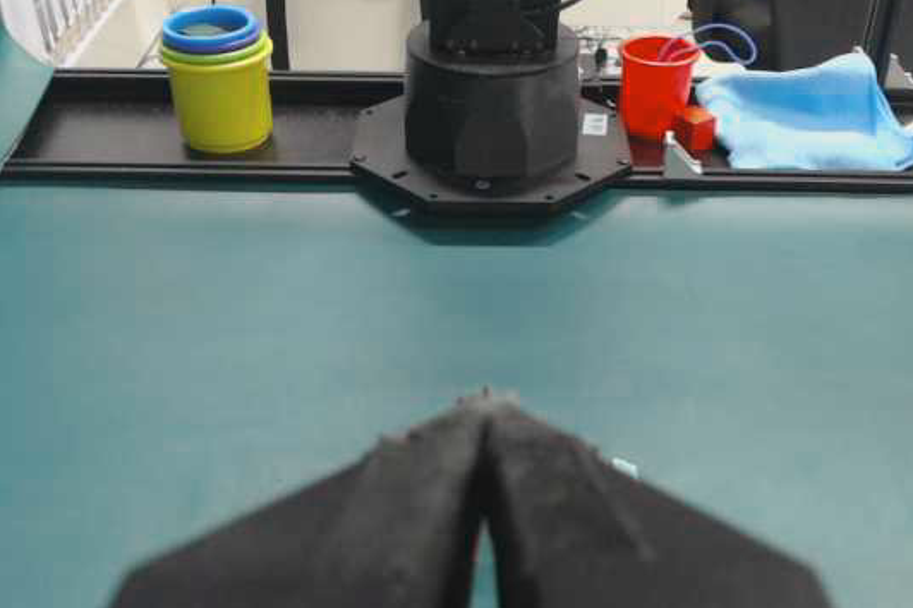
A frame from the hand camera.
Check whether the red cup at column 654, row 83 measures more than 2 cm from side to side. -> Yes.
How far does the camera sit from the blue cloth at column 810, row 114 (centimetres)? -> The camera is 83.7 cm from the blue cloth at column 810, row 114.
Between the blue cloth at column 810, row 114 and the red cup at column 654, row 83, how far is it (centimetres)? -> Just about 13.8 cm.
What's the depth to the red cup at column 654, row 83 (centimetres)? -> Its depth is about 78.7 cm.
